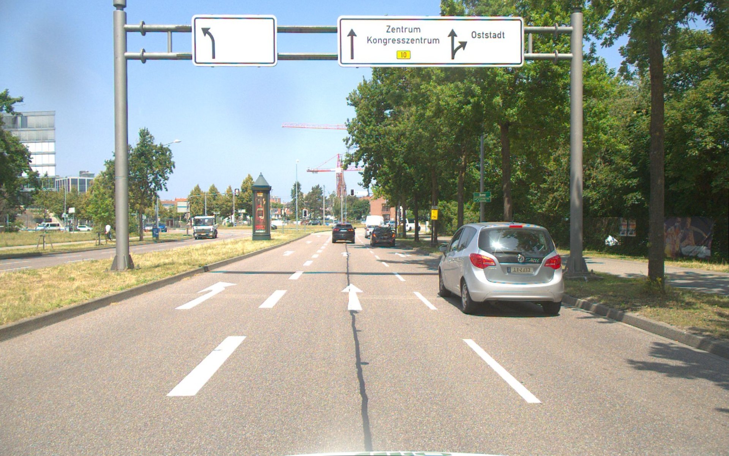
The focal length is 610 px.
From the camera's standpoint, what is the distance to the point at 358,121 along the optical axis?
139 feet

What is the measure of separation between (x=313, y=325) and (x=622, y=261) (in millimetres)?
15984

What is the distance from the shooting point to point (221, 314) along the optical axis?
34.2ft

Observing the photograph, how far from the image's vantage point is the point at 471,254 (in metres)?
10.5

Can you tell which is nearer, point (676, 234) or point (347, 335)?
point (347, 335)

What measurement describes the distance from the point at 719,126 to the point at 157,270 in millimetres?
18450

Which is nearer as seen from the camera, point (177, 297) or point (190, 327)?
point (190, 327)

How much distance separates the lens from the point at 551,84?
64.4 ft

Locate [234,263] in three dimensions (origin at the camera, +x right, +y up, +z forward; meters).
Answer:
(-5.30, -1.44, 23.83)

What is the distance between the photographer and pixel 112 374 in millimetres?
6126

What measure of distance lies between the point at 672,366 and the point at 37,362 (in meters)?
6.97

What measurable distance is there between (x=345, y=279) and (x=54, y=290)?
760 centimetres

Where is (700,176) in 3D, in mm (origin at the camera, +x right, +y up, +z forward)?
(14253, 1975, 26489)

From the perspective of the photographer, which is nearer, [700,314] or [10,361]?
[10,361]

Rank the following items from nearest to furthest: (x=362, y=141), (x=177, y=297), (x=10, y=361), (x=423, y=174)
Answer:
1. (x=10, y=361)
2. (x=177, y=297)
3. (x=362, y=141)
4. (x=423, y=174)

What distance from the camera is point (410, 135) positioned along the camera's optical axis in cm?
3801

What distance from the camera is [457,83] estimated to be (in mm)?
20610

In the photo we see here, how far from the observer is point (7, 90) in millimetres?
32894

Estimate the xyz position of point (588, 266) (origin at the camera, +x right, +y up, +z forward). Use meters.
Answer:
(7.20, -1.34, 20.23)

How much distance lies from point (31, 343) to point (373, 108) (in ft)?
118

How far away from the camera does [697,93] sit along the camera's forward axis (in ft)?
72.3

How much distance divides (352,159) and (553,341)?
36987 mm

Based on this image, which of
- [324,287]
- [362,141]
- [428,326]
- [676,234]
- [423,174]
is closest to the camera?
[428,326]
